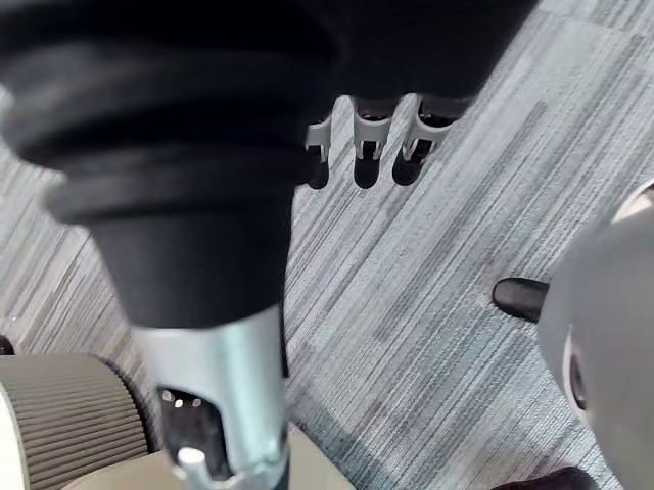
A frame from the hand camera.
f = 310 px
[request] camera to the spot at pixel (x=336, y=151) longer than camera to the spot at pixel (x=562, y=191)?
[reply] Yes
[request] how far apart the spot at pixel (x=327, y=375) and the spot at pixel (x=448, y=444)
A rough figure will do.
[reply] approx 23 cm
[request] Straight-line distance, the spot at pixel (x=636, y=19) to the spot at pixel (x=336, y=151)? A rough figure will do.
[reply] About 58 cm.
